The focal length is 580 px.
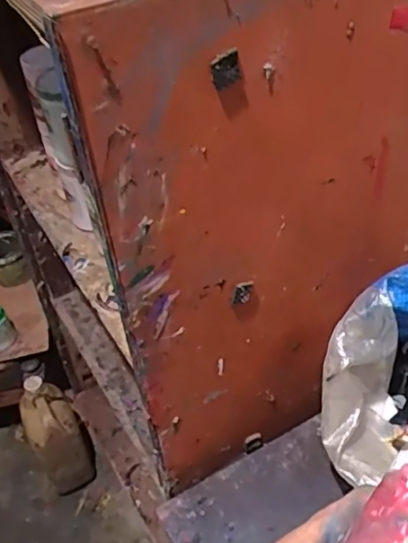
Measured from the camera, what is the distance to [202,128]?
0.51m

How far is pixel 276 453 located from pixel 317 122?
1.534ft

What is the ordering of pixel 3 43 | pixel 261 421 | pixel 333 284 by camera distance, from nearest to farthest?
pixel 333 284 → pixel 261 421 → pixel 3 43

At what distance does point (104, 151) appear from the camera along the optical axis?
0.47 meters

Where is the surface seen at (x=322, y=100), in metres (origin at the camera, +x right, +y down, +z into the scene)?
(0.117, -0.169, 0.560)

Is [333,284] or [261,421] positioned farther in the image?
[261,421]

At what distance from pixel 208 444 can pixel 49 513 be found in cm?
102.8

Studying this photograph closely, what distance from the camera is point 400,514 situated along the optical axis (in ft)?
0.89

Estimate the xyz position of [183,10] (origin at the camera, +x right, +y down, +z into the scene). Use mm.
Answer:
(-15, -197, 432)

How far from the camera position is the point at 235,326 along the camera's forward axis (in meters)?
0.69

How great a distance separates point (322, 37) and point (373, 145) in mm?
166

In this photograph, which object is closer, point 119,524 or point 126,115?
point 126,115

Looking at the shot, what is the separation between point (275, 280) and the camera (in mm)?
683

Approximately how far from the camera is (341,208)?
675 millimetres

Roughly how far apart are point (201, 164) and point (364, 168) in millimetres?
228

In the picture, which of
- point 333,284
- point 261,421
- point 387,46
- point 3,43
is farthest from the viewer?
point 3,43

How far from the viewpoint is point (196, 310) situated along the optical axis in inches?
25.18

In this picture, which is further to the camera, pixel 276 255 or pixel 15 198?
pixel 15 198

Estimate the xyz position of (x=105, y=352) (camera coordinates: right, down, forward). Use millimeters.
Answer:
(-236, 195, 1398)

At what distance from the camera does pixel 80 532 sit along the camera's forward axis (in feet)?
5.35

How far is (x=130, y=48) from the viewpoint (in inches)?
16.97

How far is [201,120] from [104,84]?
0.319 ft

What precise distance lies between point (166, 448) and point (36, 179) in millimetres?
691
